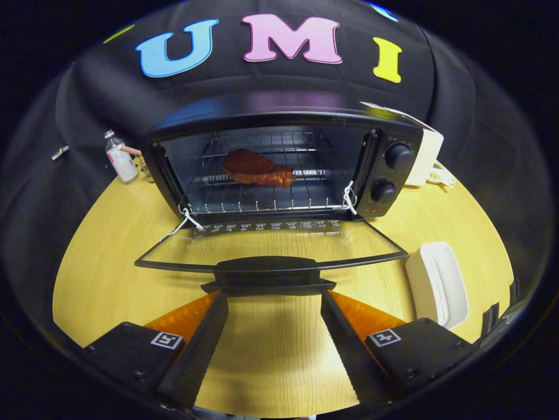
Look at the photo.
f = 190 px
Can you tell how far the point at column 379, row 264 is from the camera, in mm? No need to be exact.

That's 222 millimetres.

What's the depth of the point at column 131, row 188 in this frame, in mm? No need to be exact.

The point at column 131, row 188 sits about 390 millimetres away.

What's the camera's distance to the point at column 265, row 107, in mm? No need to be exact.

That's 171 millimetres.

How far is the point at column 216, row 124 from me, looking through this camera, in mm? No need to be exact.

Approximately 157 millimetres.

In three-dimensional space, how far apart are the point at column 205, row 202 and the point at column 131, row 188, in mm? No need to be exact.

roughly 292 millimetres

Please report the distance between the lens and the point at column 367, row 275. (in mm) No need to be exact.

211 millimetres or so.

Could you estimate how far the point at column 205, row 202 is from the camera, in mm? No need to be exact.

It's 292 millimetres away.

